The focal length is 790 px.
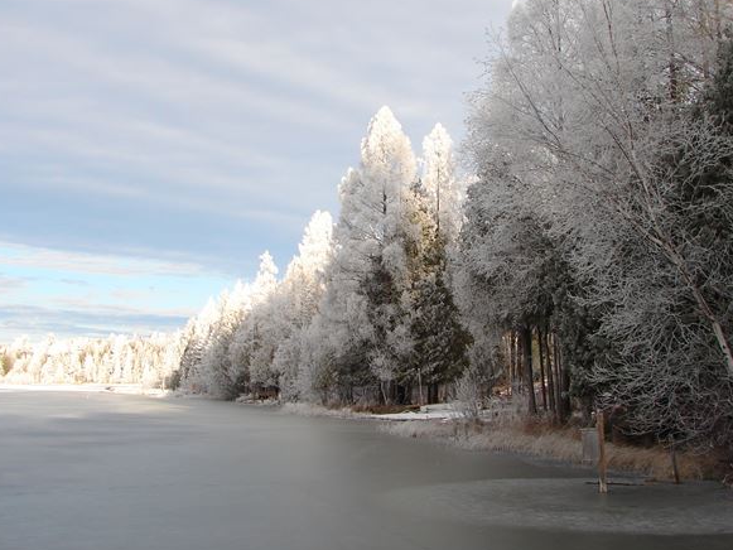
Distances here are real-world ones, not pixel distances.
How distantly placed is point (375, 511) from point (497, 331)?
44.3ft

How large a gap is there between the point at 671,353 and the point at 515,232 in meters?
7.90

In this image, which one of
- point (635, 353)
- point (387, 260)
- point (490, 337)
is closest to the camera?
point (635, 353)

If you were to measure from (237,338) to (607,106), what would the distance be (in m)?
62.3

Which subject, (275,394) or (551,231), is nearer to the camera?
(551,231)

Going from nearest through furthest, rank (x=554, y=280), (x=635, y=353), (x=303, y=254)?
(x=635, y=353), (x=554, y=280), (x=303, y=254)

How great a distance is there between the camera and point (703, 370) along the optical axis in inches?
601

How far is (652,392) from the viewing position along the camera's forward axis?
15.4 meters

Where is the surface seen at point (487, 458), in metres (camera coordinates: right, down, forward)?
(3.39, 5.12, 22.17)

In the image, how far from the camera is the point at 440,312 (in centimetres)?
4007

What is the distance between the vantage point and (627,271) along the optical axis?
15892 mm

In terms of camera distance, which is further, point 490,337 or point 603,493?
point 490,337

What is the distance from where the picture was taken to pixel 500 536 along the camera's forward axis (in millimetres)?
11213

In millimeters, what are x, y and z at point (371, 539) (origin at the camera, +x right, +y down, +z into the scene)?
(77, 3755, 11373)

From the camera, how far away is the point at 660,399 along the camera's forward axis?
58.6 feet

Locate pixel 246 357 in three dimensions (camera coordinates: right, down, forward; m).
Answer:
(-11.20, 7.73, 75.00)

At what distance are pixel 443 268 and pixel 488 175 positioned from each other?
55.8 feet

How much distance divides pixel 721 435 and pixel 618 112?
6.63 metres

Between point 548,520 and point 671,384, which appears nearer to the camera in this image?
point 548,520

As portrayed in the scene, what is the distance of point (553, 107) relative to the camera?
16364 mm

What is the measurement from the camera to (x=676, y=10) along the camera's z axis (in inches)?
666

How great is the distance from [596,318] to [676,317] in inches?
156

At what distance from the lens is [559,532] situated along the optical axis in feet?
37.4
